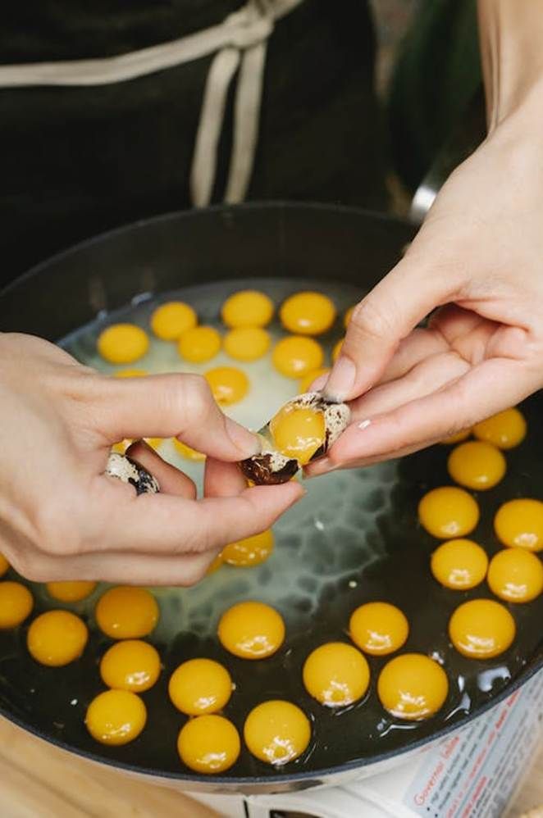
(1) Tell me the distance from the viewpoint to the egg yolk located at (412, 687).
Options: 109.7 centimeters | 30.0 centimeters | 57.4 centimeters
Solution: 57.4 centimeters
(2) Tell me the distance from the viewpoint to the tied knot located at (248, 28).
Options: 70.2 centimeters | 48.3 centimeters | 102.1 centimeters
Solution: 70.2 centimeters
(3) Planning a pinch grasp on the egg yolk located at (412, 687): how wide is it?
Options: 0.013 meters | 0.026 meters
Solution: 0.026 meters
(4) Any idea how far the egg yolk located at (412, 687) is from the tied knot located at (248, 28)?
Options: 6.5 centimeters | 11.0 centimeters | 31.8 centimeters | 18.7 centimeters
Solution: 31.8 centimeters
